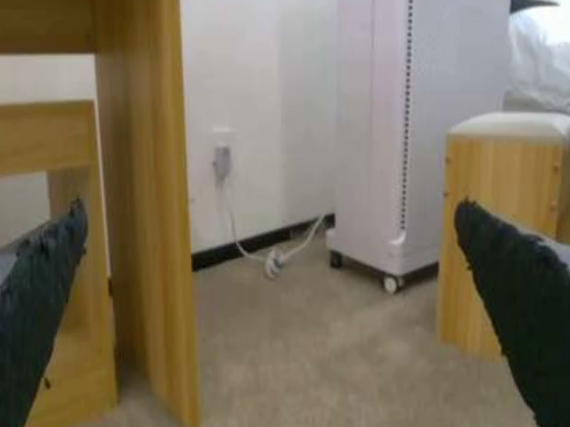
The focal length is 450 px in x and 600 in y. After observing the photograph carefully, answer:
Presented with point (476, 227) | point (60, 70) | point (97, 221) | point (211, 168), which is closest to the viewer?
point (476, 227)

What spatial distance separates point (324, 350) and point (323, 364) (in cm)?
5.7

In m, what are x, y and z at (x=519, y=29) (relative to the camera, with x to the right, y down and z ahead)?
(0.919, -0.547, 1.886)

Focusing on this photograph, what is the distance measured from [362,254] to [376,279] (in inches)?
3.06

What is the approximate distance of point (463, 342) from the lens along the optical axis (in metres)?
1.08

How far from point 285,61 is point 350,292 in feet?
2.23

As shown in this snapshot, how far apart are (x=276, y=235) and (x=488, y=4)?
2.914 ft

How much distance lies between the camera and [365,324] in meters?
1.20

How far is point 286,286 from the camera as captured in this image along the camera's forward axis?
1.41 metres

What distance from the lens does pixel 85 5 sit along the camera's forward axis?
3.063 feet

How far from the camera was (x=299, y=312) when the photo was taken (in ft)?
4.11

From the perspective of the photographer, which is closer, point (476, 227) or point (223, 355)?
point (476, 227)

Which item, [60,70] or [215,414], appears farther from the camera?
[60,70]

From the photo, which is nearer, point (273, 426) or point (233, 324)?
point (273, 426)

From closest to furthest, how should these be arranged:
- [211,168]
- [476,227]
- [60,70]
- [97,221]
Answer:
[476,227] → [97,221] → [60,70] → [211,168]

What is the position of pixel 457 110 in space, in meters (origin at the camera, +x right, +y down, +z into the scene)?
(0.479, -0.218, 1.321)

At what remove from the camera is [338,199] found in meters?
1.47

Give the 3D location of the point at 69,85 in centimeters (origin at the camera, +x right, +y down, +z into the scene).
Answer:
(-58.5, -26.3, 117.8)

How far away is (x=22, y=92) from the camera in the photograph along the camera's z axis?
1.11m

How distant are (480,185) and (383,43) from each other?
394 millimetres

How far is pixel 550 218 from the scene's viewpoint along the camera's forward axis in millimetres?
938

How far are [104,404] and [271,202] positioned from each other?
0.95 metres

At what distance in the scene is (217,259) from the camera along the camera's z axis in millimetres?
1591
